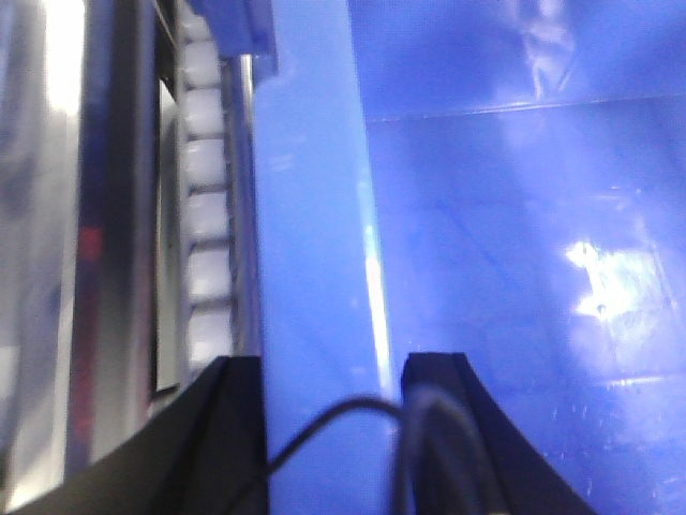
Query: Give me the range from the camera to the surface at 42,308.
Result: about 27.2 cm
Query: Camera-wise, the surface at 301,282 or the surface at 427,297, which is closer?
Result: the surface at 301,282
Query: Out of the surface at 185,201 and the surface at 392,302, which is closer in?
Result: the surface at 392,302
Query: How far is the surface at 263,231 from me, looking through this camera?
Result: about 10.8 cm
